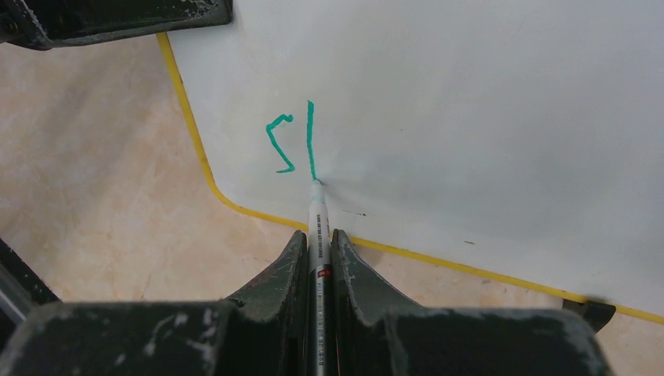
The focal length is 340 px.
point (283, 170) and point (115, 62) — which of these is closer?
point (283, 170)

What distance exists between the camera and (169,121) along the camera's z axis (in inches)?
11.97

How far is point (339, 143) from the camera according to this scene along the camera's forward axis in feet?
0.58

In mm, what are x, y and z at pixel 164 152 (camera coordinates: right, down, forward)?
(-149, -34, 299)

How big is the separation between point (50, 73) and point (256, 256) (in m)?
0.29

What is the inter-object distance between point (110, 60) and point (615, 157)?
15.87 inches

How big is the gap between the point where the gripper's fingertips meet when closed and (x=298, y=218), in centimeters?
8.4

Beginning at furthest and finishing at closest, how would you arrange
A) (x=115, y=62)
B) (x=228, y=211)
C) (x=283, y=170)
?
(x=115, y=62) > (x=228, y=211) > (x=283, y=170)

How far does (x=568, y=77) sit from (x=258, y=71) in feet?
0.43

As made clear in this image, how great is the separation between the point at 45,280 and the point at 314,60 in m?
0.32

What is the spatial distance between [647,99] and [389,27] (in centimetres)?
9.7

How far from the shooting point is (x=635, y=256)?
16.7 cm

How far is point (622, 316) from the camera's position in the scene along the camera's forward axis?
0.22 meters

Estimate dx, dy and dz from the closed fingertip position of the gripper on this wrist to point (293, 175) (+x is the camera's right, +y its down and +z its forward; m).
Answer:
(-0.020, -0.030, 0.054)

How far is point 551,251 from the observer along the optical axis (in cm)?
18.1

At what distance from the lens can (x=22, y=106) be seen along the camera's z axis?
13.37 inches

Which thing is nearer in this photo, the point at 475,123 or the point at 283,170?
the point at 475,123

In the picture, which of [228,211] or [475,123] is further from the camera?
[228,211]

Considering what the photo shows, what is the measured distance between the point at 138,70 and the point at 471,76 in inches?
12.29

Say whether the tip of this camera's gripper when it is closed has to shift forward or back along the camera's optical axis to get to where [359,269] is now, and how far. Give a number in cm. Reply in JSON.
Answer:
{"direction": "back", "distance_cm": 5.0}

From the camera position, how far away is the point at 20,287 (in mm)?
306

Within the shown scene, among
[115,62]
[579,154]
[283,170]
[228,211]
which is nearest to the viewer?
[579,154]

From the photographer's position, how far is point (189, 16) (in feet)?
0.47

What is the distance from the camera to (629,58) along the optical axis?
11.4cm

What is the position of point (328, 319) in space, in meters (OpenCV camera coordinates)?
(-0.001, 0.038, 0.099)

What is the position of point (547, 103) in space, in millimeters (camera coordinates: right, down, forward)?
(85, -34, 132)

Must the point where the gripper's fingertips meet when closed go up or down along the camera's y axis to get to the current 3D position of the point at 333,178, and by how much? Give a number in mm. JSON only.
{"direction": "up", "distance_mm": 27}
